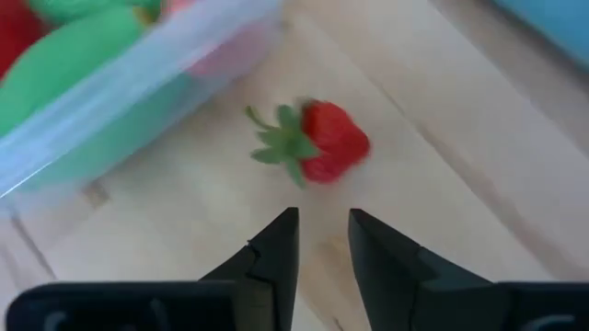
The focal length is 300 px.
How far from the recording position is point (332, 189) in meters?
0.143

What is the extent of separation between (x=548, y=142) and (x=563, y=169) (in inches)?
0.58

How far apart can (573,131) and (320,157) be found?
5.24 inches

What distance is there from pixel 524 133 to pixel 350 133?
0.322 feet

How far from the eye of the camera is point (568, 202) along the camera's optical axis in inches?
5.59

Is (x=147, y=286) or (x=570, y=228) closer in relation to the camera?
(x=147, y=286)

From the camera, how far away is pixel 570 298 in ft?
0.112

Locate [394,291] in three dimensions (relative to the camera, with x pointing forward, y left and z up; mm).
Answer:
(68, -22, -28)

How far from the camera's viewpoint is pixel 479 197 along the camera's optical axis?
14.6 cm

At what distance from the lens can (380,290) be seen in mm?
76

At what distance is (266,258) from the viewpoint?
0.219 ft

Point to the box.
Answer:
[109,92]

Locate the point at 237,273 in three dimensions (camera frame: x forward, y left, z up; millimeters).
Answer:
(60, 12, -21)

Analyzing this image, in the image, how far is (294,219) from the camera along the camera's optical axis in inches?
3.70

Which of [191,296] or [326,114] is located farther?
[326,114]

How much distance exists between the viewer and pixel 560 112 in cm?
14.9

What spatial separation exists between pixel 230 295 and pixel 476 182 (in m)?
0.150

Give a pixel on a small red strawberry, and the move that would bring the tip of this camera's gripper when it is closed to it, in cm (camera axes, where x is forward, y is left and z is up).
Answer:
[321,142], offset (0.8, 0.0, 2.9)
